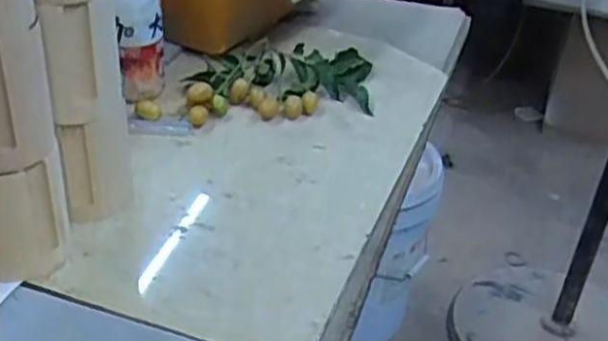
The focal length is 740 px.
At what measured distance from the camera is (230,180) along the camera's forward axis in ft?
2.287

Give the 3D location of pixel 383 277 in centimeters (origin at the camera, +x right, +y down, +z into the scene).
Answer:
(14.9, 20.1, 139.0)

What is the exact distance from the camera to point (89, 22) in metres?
0.551

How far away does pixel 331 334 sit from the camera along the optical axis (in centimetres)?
56.3

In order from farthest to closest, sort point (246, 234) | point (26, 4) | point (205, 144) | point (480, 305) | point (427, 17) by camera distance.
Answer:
point (480, 305), point (427, 17), point (205, 144), point (246, 234), point (26, 4)

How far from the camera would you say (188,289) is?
57.5cm

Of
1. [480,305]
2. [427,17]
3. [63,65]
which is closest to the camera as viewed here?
[63,65]

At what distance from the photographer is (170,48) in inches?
35.19

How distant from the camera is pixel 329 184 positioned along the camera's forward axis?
70.1cm

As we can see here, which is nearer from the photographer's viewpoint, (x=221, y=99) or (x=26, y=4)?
(x=26, y=4)

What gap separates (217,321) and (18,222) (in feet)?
0.544

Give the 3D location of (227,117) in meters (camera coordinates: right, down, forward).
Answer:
(-0.082, -0.058, 0.797)

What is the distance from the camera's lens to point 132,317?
54.6cm

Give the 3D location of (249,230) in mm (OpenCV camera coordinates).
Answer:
(-48, 52, 641)

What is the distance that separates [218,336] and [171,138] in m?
0.281

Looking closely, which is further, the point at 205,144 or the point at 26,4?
the point at 205,144

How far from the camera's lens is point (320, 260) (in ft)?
2.012

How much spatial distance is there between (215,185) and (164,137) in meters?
0.098

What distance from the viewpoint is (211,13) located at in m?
0.878

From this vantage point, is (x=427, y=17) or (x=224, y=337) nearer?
(x=224, y=337)

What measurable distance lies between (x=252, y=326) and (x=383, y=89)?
16.28 inches

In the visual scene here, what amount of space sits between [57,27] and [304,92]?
338 mm

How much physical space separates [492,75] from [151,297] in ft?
6.424
